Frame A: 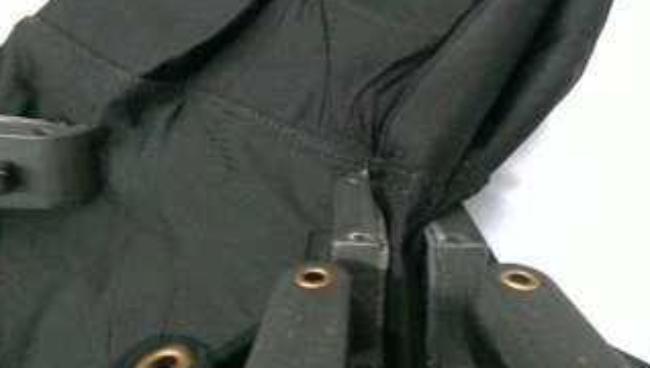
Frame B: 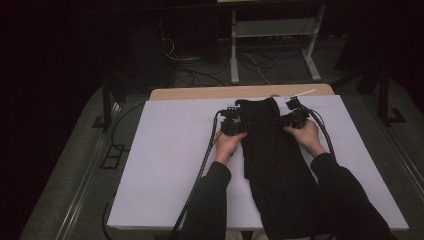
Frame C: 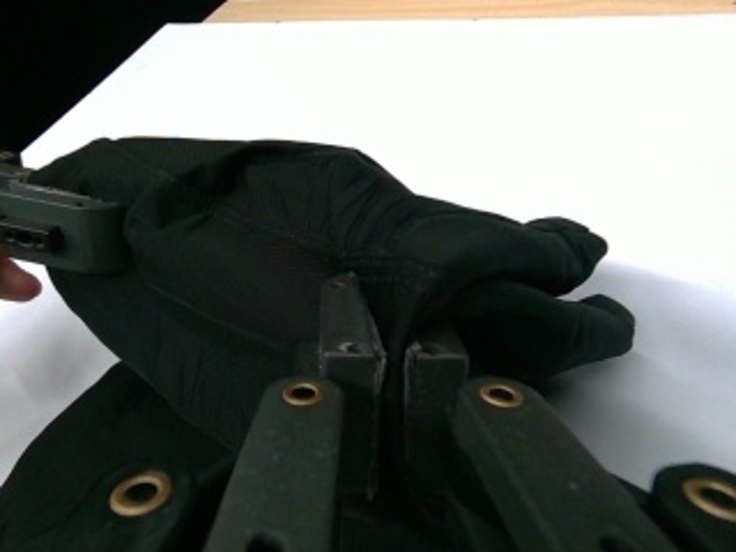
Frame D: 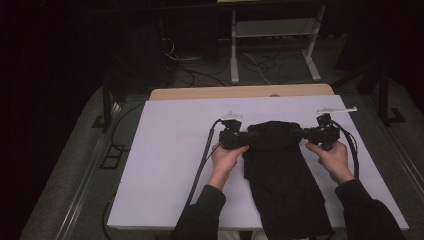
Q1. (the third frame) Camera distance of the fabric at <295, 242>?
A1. 136mm

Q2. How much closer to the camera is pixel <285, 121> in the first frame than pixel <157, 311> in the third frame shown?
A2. 34mm

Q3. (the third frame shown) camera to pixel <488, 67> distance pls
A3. 287mm

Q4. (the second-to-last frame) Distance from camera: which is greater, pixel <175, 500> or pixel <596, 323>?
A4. pixel <596, 323>

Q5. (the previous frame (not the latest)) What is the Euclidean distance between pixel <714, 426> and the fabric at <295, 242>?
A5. 126mm

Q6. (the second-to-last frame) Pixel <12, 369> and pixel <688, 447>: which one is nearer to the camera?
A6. pixel <688, 447>

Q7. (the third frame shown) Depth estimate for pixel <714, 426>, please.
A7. 147mm

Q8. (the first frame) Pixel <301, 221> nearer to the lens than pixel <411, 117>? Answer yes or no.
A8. no

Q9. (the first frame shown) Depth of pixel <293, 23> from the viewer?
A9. 131mm

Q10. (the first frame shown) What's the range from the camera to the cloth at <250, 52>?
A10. 136mm

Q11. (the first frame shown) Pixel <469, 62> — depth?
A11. 88mm

